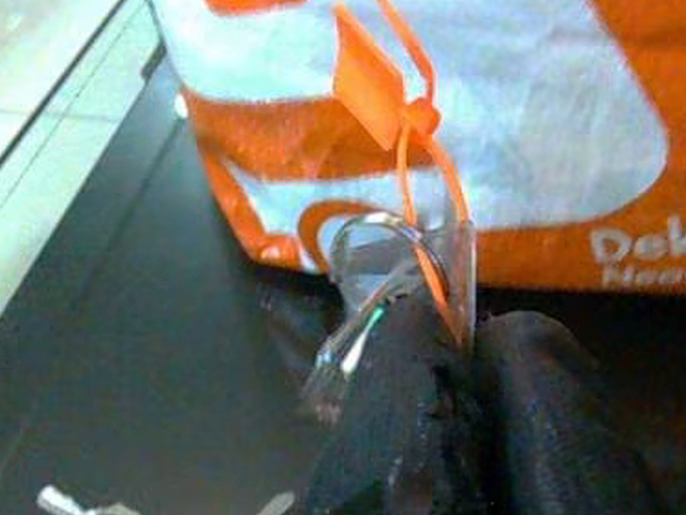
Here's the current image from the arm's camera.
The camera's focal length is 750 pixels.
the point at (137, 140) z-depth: 41.3 cm
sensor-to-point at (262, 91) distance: 24.8 cm
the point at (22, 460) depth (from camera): 30.5 cm
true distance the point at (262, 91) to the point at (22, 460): 17.9 cm
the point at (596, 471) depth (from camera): 6.1 cm
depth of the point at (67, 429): 31.1 cm
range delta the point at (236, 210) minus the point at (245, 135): 4.5 cm
